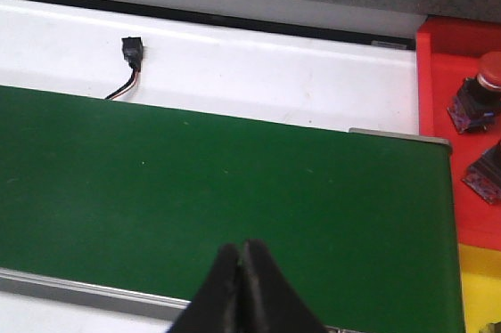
> Is the separation between the red tray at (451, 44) and the tool tip below 12 inches? Yes or no?
No
